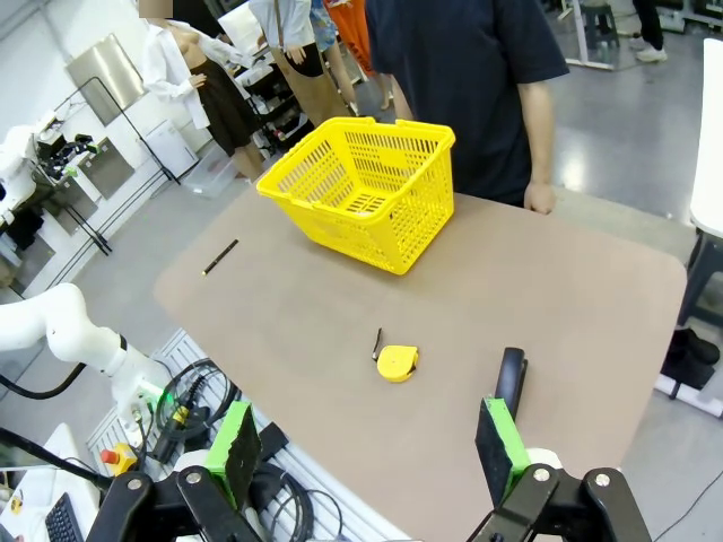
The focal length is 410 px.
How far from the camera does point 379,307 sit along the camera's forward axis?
0.743 metres

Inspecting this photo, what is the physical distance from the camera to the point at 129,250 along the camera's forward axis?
3.515 meters

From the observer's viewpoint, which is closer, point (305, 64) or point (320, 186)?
point (320, 186)

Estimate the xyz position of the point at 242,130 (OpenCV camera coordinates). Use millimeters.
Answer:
(-718, -900, 2292)

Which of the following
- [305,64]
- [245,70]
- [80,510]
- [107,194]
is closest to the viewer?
[80,510]

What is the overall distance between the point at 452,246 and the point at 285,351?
37.6 cm

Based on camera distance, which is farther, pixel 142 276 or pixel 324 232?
pixel 142 276

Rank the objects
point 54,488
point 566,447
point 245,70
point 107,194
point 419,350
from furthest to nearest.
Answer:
point 107,194, point 245,70, point 54,488, point 419,350, point 566,447

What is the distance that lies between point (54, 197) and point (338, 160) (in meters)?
3.980

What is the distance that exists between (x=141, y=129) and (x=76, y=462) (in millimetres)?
3936

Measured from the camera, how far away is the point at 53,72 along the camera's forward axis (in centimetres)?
288.3

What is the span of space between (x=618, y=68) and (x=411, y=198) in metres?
3.132

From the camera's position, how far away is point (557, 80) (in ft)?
8.730

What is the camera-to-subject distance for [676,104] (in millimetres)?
2045

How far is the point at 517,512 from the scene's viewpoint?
0.257 feet

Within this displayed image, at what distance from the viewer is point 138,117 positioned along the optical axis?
371.6 cm

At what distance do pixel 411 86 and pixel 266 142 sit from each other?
8.867 ft

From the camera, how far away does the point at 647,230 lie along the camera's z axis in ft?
5.295

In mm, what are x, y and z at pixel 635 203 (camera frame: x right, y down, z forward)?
(1391, -385, 1736)

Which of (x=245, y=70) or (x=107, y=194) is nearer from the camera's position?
(x=245, y=70)

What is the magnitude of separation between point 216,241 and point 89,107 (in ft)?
11.924

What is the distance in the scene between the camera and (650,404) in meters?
1.163

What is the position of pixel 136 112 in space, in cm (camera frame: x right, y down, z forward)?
(-240.6, -178.7, 366.9)
